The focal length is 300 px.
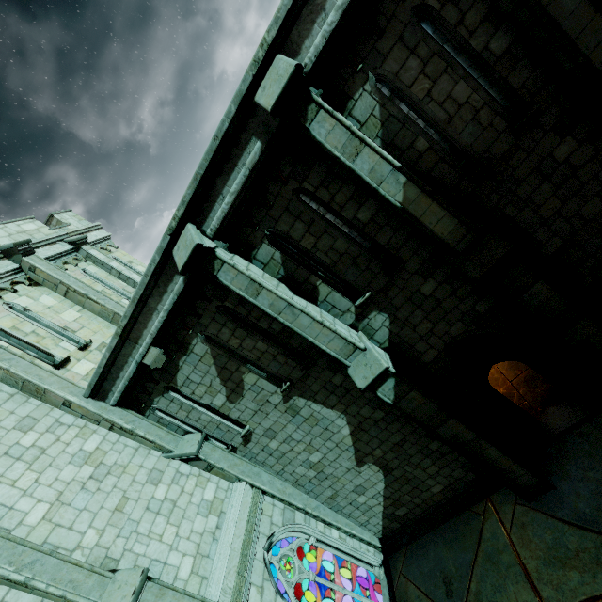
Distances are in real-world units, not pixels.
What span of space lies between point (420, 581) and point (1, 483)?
1057 cm

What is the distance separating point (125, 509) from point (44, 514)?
4.88 ft

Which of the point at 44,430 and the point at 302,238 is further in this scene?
the point at 44,430

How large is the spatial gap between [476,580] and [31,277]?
15.8 m

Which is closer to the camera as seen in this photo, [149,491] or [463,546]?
[149,491]

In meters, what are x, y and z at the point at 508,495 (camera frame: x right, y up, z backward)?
(5.36, -5.02, -7.79)

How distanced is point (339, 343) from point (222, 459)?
5104 mm

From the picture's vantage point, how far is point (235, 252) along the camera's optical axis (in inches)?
252

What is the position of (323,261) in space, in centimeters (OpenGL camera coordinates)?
(47, 85, -638)

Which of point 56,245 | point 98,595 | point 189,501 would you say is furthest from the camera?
point 56,245

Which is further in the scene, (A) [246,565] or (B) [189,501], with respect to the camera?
(B) [189,501]

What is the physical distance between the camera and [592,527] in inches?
244

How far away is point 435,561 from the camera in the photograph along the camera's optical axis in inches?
329

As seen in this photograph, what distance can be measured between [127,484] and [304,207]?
25.5 ft

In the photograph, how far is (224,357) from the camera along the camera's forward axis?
7586 mm

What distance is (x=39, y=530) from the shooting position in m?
5.93

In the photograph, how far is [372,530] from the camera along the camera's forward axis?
965 centimetres

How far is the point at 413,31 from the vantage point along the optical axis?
4738mm

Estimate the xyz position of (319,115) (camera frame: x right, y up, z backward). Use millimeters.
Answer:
(298, 3016, -4887)

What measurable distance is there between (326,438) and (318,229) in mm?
5790

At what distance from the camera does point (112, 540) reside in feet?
20.9

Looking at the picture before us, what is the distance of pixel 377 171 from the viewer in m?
5.19

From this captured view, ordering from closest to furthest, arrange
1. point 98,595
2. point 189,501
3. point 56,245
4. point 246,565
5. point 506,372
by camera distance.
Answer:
point 98,595
point 246,565
point 189,501
point 506,372
point 56,245
